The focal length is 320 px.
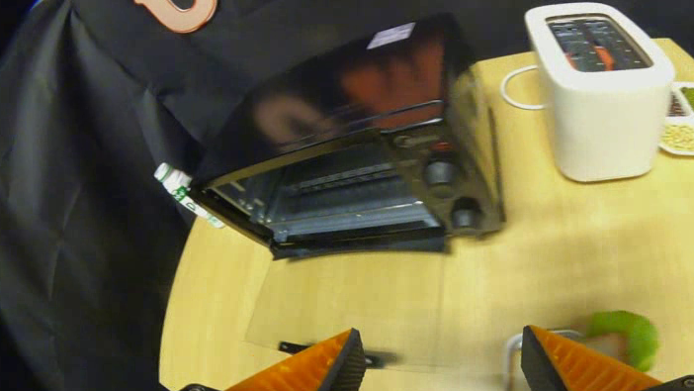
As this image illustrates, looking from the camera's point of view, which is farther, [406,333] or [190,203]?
[190,203]

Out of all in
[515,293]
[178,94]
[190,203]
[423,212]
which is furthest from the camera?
[178,94]

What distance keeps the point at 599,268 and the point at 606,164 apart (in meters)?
0.123

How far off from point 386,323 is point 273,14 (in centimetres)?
73.4

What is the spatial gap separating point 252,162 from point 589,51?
34.4 centimetres

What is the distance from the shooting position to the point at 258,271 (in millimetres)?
496

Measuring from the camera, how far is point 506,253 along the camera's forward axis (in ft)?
0.968

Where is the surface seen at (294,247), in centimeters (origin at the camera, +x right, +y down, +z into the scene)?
(-7.5, 8.0, 43.7)

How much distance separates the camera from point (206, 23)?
0.677m

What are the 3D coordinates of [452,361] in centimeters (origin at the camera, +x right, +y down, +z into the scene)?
(9.5, 19.4, 27.5)

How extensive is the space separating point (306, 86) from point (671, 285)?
449 mm

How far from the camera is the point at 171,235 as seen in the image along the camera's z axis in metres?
0.989

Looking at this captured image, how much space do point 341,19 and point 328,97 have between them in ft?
1.482

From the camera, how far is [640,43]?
179mm

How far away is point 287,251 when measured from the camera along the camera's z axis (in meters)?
0.443

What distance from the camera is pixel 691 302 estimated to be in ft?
0.498

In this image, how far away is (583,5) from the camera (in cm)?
25.4

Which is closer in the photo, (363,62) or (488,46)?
(363,62)

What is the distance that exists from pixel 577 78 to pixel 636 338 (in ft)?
0.855

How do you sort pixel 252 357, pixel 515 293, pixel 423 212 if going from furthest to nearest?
pixel 252 357, pixel 423 212, pixel 515 293

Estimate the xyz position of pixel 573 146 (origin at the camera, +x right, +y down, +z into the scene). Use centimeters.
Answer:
(21.3, -5.8, 25.2)

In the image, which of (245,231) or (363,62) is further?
(245,231)

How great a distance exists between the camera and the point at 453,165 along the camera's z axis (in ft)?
0.768
